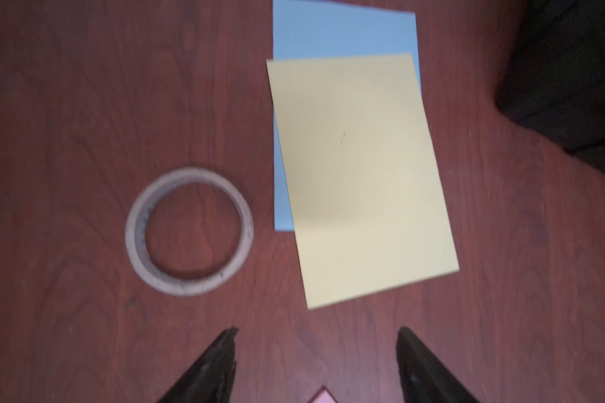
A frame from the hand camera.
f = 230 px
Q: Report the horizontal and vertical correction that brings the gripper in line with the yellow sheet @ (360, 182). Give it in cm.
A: right: 4.0, up: 1.2
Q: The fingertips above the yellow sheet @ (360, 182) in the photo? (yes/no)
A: no
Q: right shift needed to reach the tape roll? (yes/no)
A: no
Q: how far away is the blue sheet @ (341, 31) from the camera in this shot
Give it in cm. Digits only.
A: 22.9
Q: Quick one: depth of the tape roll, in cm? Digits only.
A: 18.9
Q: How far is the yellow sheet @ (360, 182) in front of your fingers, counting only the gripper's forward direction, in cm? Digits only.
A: 13.8
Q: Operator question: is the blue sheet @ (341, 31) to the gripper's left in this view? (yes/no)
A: no
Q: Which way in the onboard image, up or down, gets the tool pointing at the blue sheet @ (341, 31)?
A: up
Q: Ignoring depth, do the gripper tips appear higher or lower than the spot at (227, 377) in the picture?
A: higher
